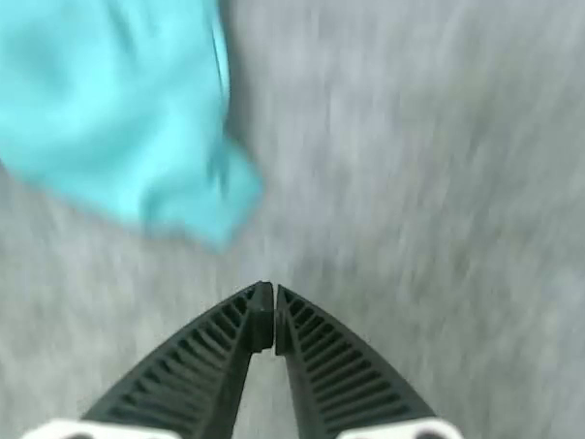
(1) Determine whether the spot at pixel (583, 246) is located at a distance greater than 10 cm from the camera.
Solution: yes
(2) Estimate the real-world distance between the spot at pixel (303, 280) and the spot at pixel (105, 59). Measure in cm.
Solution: roughly 10 cm
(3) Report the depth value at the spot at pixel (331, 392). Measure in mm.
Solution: Looks like 87 mm.
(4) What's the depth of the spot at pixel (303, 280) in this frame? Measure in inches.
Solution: That's 6 in.
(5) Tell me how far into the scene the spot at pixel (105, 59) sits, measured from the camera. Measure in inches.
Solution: Its depth is about 6 in.
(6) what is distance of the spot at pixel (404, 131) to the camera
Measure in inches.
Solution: Depth: 6 in.
